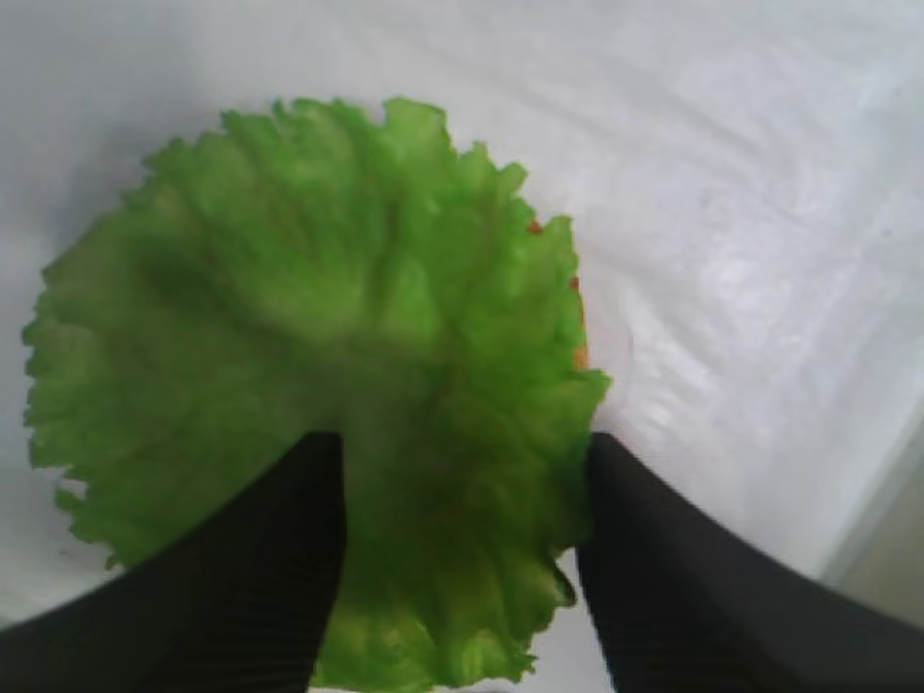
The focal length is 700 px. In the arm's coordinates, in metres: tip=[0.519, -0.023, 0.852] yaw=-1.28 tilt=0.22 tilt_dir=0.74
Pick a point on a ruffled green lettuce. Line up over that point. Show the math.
Ruffled green lettuce: at (312, 267)
Going straight down, the gripper lands at: (467, 454)
Gap right in the picture ≈ -0.030 m
Gap up in the picture ≈ 0.033 m
Picture right, in the arm's axes = (cos(yaw), sin(yaw)) = (cos(-1.28), sin(-1.28)) = (0.287, -0.958)
Picture up, in the arm's axes = (-sin(yaw), cos(yaw)) = (0.958, 0.287)
Move = gap right * picture right + gap up * picture up = -0.030 * (0.287, -0.958) + 0.033 * (0.958, 0.287) = (0.023, 0.038) m
New position = tip + move = (0.519, -0.023) + (0.023, 0.038) = (0.542, 0.015) m
Distance to move = sqrt(0.023^2 + 0.038^2) = 0.044 m
Lined up already (within 0.02 m)? 0.044 >= 0.02, so no
